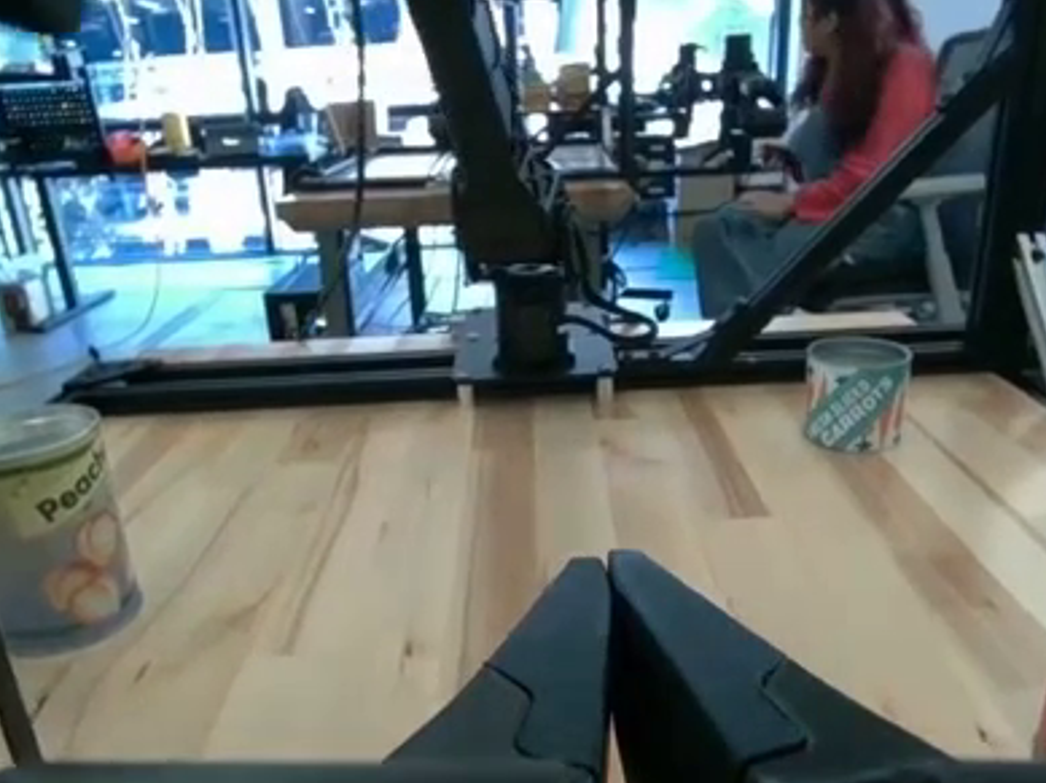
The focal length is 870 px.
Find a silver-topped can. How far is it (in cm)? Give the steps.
Location: (30, 466)
Endpoints: (16, 416), (69, 647)
Size in the image = √((69 − 16)² + (647 − 416)²) = 237 px
Real size ≈ 10.9 cm
Depth = focal length × real size / size in the image = 870 × 10.9 / 237 = 40.0 cm
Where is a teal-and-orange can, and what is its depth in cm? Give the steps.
Location: (853, 364)
Endpoints: (809, 392), (905, 396)
Size in the image = √((905 − 809)² + (396 − 392)²) = 96 px
Real size ≈ 5.9 cm
Depth = focal length × real size / size in the image = 870 × 5.9 / 96 = 53.5 cm
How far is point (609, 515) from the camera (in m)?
0.500
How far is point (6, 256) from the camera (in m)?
3.810
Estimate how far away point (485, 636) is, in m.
0.400
